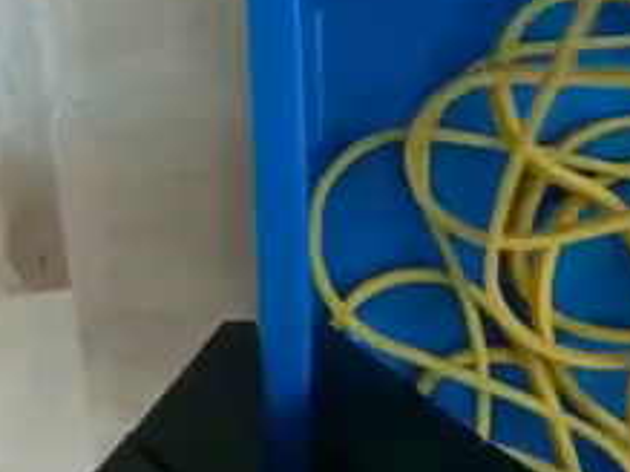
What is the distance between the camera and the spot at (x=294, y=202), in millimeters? 82
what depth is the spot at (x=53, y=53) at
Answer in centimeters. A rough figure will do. 13
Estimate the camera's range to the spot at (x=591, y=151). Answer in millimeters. 145
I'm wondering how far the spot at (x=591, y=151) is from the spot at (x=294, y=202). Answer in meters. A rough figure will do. 0.08
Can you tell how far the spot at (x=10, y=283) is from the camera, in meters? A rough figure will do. 0.14
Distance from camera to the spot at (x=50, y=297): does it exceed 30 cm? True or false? False
